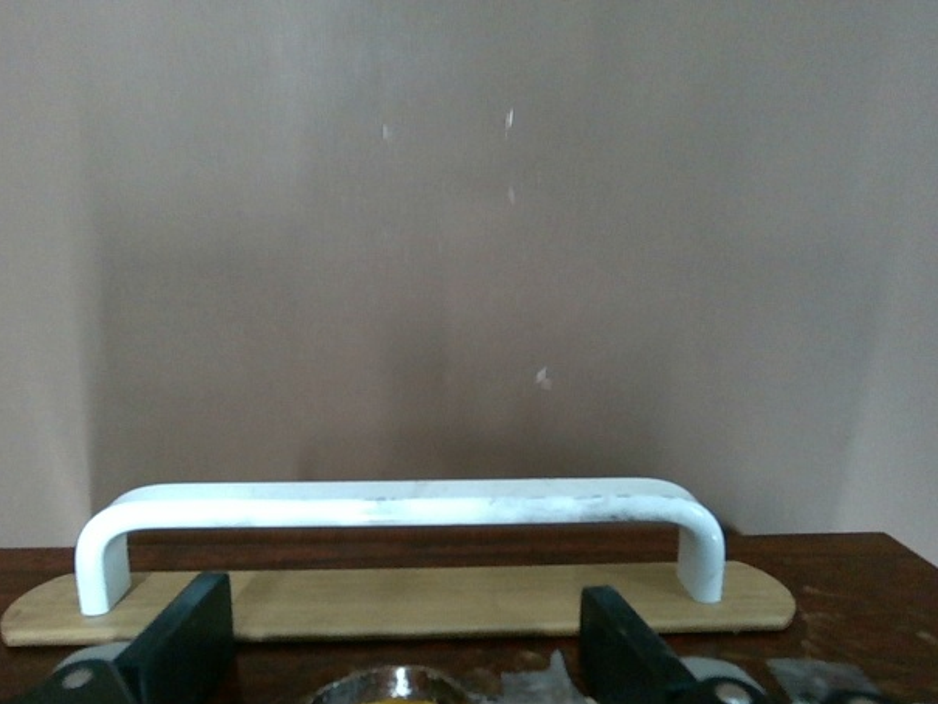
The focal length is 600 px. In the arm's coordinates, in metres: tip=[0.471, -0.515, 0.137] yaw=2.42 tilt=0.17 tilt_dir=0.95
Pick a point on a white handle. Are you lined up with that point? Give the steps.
White handle: at (397, 503)
Spot straight below the gripper: (421, 428)
Error right in the picture ≈ -0.003 m
Error up in the picture ≈ 0.023 m, after correcting for the viewing angle (in raw pixels, the point is below the landing spot)
Picture right, in the arm's axes = (cos(yaw), sin(yaw)) = (cos(2.42), sin(2.42)) = (-0.751, 0.661)
Picture up, in the arm's axes = (-sin(yaw), cos(yaw)) = (-0.661, -0.751)
Move = error right × picture right + error up × picture up = -0.003 × (-0.751, 0.661) + 0.023 × (-0.661, -0.751) = (-0.013, -0.019) m
Target = tip + move = (0.471, -0.515) + (-0.013, -0.019) = (0.458, -0.534) m
Distance to move = √((-0.013)² + (-0.019)²) = 0.023 m
Lined up (within 0.02 m)? 0.023 ≥ 0.02, so no
